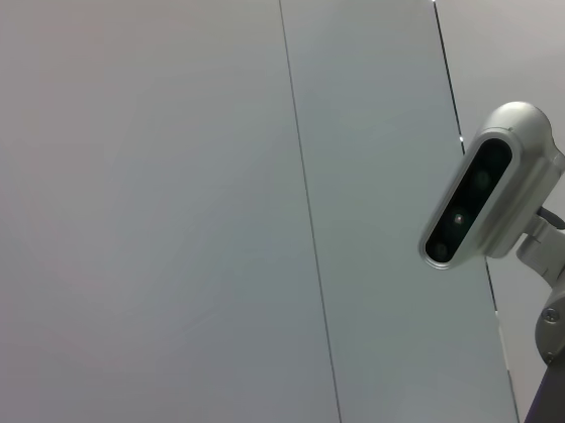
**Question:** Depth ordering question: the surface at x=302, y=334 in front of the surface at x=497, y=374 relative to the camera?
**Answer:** yes

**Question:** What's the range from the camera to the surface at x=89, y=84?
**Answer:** 51.0 cm

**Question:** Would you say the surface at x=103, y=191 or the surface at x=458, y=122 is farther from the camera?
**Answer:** the surface at x=458, y=122

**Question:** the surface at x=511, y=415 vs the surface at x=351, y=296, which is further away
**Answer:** the surface at x=511, y=415

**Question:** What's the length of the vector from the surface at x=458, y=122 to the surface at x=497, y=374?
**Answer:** 36.8 cm

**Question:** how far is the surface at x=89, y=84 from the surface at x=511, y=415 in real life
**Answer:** 70.2 cm

